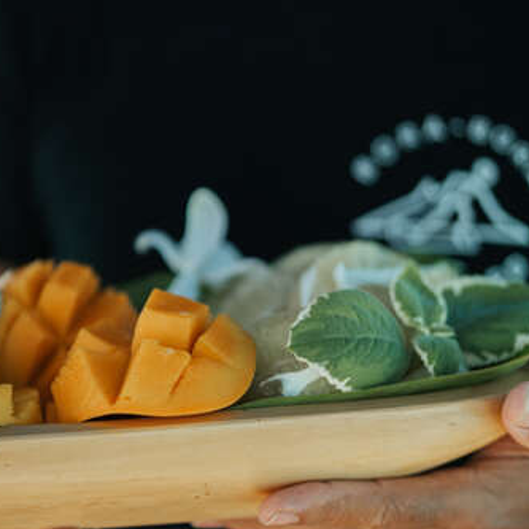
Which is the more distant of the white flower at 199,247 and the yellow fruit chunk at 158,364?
It's the white flower.
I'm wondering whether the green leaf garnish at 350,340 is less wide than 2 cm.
no
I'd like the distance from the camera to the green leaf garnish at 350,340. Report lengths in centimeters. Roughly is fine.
Estimated at 49 cm.
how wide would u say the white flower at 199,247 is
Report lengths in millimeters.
Just about 63 mm.
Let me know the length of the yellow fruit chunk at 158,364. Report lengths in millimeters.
That's around 82 mm.
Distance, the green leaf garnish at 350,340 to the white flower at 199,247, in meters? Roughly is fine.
roughly 0.13 m
